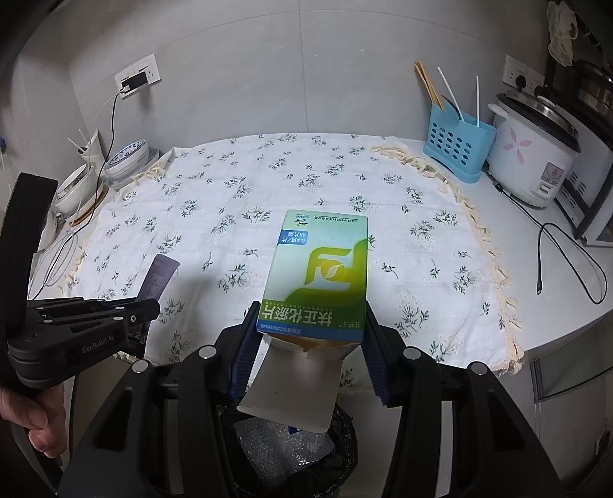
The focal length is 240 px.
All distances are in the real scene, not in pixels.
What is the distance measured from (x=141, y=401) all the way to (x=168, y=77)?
703mm

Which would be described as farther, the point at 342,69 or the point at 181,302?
the point at 342,69

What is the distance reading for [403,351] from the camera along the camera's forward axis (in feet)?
0.24

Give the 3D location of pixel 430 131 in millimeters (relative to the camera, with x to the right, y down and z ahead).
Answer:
(280, -281, 459)

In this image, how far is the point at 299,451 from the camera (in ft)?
1.38

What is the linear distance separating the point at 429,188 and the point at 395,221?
131mm

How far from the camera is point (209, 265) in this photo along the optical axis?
0.32 m

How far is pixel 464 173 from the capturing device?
0.42 m

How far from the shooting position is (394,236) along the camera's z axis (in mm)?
337

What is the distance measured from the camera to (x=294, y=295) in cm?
10.7

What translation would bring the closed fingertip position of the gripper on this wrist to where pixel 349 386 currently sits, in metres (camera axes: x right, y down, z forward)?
(0.038, 0.108, 0.088)

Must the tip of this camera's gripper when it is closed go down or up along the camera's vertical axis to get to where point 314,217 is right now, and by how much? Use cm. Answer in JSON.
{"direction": "up", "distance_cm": 5.4}

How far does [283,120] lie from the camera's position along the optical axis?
0.54m

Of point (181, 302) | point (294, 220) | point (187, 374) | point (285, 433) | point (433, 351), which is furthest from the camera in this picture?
point (285, 433)

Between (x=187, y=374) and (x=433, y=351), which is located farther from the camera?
(x=433, y=351)

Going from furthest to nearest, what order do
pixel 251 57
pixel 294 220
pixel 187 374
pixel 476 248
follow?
pixel 251 57 → pixel 476 248 → pixel 294 220 → pixel 187 374

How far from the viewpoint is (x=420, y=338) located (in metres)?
0.24

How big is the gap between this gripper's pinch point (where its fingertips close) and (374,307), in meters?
0.16

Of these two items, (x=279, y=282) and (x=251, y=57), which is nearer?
(x=279, y=282)

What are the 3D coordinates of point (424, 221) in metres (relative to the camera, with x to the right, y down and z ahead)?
(0.183, -0.046, 0.353)

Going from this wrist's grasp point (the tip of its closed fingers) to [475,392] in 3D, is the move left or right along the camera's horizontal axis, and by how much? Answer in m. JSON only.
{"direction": "right", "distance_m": 0.049}

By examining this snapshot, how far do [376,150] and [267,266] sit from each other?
37.7 cm

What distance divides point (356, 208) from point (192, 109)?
523 mm

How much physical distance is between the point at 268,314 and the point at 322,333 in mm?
26

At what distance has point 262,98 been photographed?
0.49 metres

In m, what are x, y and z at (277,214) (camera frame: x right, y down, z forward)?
(-0.056, -0.057, 0.377)

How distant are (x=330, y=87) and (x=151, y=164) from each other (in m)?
0.51
